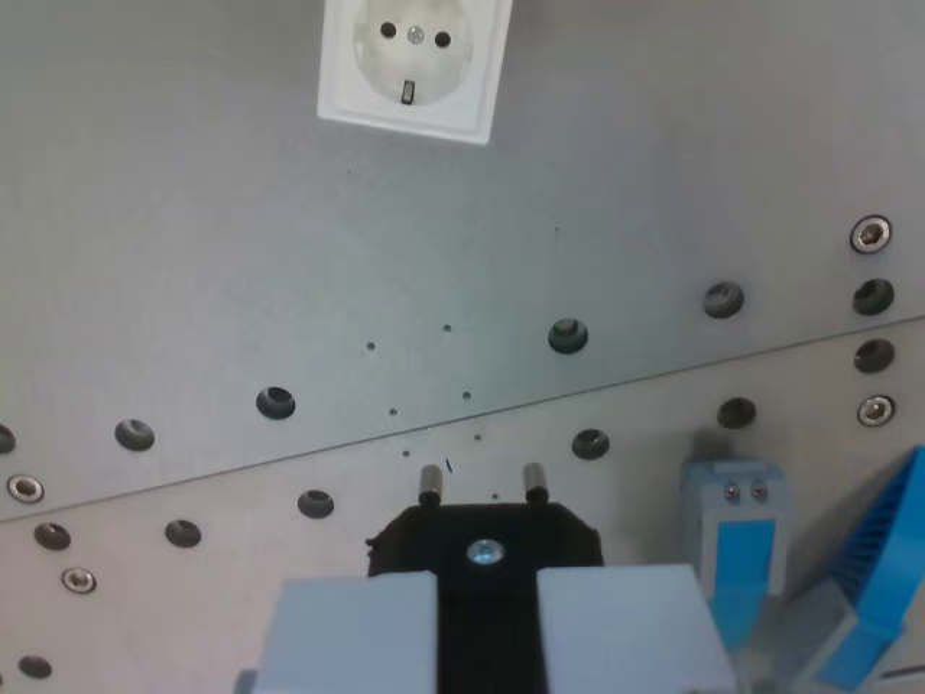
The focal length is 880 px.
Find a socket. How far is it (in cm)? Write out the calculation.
Position in the image: (409, 65)
Endpoints: (321, 58), (500, 72)
Apparent span = sqrt((500 - 321)**2 + (72 - 58)**2) = 180 px
True span ~ 6.0 cm
Depth = focal length * true span / apparent span = 880 * 6.0 / 180 = 29.3 cm
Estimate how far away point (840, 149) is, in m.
0.36
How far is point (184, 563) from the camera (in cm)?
45.4
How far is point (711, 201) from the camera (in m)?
0.37
